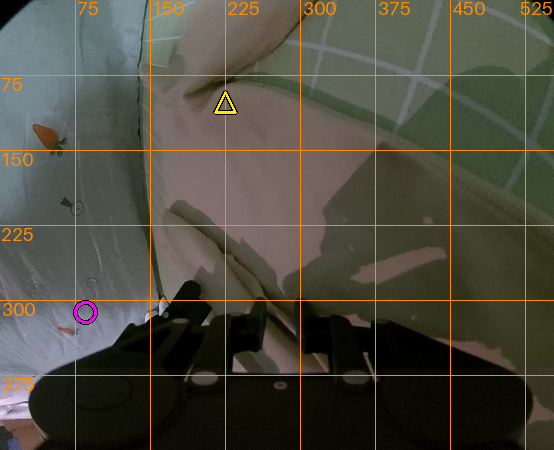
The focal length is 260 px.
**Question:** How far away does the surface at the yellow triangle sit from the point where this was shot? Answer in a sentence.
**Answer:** In this image, the depth of the surface at the yellow triangle is roughly 5.1in.

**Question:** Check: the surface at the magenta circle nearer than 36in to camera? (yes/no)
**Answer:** yes

